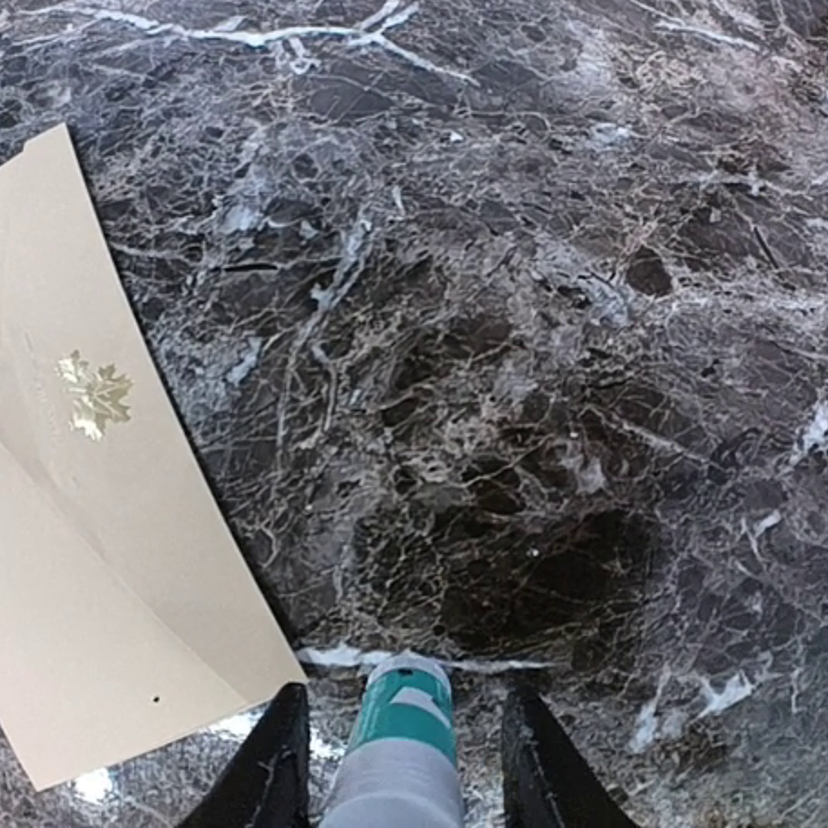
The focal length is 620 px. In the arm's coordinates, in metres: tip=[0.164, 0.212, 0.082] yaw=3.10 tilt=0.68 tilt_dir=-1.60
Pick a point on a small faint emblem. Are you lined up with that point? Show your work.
Small faint emblem: pixel (100, 392)
Spot straight below the gripper: (408, 641)
Gap right in the picture ≈ -0.097 m
Gap up in the picture ≈ 0.071 m
Picture right, in the arm's axes = (cos(yaw), sin(yaw)) = (cos(3.10), sin(3.10)) = (-0.999, 0.042)
Picture up, in the arm's axes = (-sin(yaw), cos(yaw)) = (-0.042, -0.999)
Move = gap right * picture right + gap up * picture up = -0.097 * (-0.999, 0.042) + 0.071 * (-0.042, -0.999) = (0.094, -0.075) m
New position = tip + move = (0.164, 0.212) + (0.094, -0.075) = (0.258, 0.137) m
Distance to move = sqrt(0.094^2 + (-0.075)^2) = 0.120 m
Lined up (within 0.02 m)? 0.120 >= 0.02, so no
